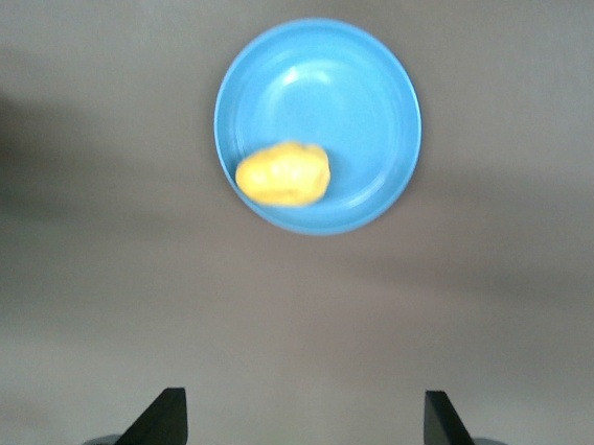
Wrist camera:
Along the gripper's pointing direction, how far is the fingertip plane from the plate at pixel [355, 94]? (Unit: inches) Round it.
10 inches from the fingertips.
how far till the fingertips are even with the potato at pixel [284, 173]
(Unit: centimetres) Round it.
That'd be 22 centimetres.
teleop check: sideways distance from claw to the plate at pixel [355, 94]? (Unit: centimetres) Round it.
Around 3 centimetres to the right.
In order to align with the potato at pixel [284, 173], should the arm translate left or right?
Hmm, left.
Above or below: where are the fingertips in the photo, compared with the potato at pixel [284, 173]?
In the photo, the fingertips are below the potato at pixel [284, 173].
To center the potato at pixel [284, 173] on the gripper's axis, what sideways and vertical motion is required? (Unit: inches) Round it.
Move the gripper 1 inch to the left and 4 inches up.
